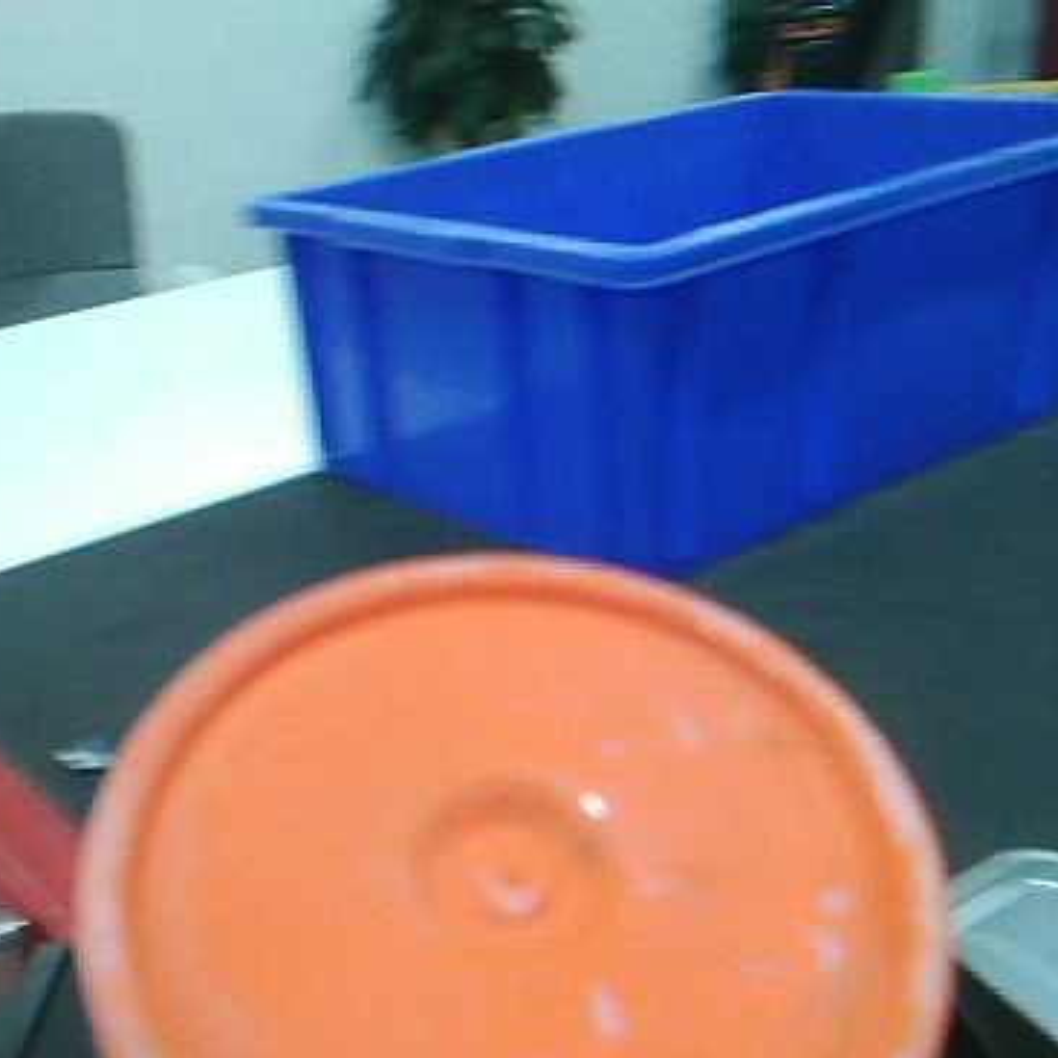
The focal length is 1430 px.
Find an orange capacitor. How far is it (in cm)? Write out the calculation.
Position in the image: (513, 926)
Edges: (82, 969), (952, 969)
Apparent size = 952 - 82 = 870 px
Actual size ≈ 4.8 cm
Depth = focal length * actual size / apparent size = 1430 * 4.8 / 870 = 7.9 cm
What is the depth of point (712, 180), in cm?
113.5
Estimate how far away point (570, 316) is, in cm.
69.0
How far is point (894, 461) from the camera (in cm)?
83.0
